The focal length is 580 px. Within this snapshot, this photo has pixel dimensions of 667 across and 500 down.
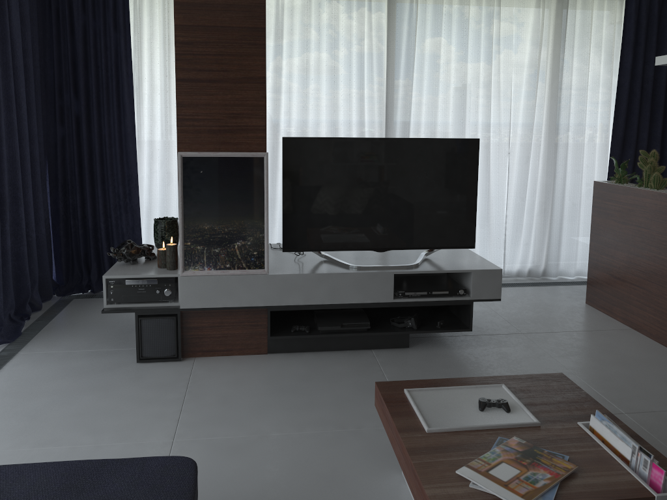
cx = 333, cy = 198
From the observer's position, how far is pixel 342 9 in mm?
4745

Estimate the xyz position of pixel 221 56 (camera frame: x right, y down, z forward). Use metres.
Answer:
(-0.62, -0.79, 3.18)

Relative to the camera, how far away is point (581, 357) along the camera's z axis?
344cm

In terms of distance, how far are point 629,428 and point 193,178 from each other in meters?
2.38

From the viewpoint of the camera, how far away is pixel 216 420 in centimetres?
267

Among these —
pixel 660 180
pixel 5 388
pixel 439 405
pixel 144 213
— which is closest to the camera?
pixel 439 405

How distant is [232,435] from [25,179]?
2503mm

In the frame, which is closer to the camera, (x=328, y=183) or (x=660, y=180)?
(x=328, y=183)

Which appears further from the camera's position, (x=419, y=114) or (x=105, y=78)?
(x=419, y=114)

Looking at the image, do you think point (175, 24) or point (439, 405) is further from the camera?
point (175, 24)

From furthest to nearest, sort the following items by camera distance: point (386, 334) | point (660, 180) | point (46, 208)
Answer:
point (46, 208) → point (660, 180) → point (386, 334)

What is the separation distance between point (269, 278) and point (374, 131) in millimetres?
1990

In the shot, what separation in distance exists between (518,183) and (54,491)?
4.32m

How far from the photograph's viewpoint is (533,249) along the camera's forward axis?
520 centimetres

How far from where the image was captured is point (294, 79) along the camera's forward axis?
4762 mm

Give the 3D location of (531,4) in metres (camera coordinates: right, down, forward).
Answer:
(1.69, -1.66, 4.90)

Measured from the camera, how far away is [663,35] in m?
5.02

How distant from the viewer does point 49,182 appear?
4.50 metres

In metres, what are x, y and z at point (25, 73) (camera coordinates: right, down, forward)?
(-2.16, -0.88, 4.04)

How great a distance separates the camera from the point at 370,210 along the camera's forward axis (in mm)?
3562

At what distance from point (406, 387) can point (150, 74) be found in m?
3.37

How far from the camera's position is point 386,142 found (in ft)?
11.6

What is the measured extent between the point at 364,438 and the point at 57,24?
12.3 ft
